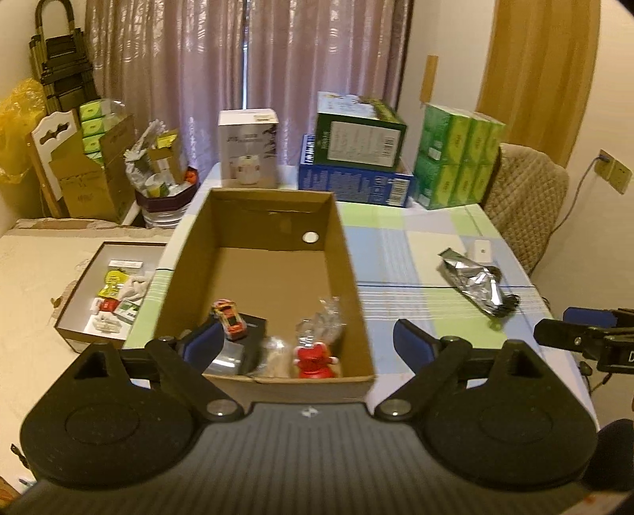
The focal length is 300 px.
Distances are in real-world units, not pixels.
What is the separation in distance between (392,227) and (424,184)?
0.571 feet

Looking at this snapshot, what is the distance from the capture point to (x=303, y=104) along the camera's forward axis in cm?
150.0

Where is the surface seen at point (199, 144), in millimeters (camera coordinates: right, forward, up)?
(-656, 1599, 640)

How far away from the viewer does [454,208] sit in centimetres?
76.2

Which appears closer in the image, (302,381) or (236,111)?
(302,381)

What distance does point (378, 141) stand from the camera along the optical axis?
24.33 inches

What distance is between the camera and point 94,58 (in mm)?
1178

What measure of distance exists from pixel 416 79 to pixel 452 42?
372mm

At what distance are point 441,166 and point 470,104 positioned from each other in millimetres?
327

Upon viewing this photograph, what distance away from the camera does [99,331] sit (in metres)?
0.631

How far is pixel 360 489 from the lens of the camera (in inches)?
1.46

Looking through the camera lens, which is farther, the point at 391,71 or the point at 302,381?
the point at 391,71

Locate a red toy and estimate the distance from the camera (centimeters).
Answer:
(315, 357), 32.9 centimeters

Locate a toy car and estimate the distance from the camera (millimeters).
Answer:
[230, 315], 355 millimeters

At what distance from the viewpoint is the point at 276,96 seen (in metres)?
1.469

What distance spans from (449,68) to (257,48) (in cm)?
97.7

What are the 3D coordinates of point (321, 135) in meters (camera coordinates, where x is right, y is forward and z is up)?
(0.026, 0.616, 0.254)

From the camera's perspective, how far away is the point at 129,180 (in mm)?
1142

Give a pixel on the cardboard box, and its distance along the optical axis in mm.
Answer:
[186,254], 367 mm

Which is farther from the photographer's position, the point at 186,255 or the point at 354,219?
the point at 354,219

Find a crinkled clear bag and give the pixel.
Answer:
[323, 321]
